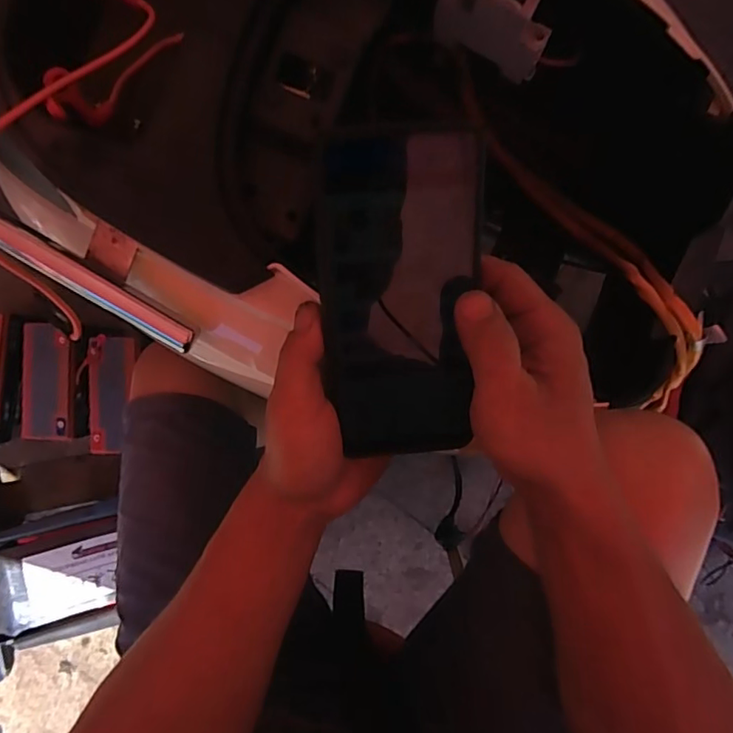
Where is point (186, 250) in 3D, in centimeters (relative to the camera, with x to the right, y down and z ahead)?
(-9.9, -6.4, 29.8)

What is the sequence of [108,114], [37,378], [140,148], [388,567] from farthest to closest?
[388,567]
[37,378]
[108,114]
[140,148]

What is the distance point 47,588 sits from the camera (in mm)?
867

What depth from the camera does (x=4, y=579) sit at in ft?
2.781

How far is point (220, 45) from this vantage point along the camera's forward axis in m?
0.288

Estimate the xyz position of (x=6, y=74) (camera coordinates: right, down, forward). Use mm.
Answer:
(-194, -157, 290)

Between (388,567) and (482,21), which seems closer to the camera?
(482,21)

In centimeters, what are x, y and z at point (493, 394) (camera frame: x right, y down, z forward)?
(5.6, 1.2, 23.9)

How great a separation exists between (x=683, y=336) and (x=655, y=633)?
23.3 cm

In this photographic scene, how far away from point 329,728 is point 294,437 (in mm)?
256

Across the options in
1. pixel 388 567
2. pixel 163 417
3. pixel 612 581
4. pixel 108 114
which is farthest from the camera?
pixel 388 567

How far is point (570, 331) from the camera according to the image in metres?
0.254

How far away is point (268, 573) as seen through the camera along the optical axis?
0.959 feet

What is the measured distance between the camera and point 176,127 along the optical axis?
290 millimetres

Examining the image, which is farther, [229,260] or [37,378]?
[37,378]

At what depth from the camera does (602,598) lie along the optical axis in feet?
0.868

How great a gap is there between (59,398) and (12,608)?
345 mm

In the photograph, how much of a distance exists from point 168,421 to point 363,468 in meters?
0.256

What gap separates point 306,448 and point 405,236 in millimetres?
112

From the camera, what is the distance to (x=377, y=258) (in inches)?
10.01

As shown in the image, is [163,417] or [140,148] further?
[163,417]

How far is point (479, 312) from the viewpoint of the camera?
0.805 feet

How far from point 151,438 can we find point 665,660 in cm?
41.9
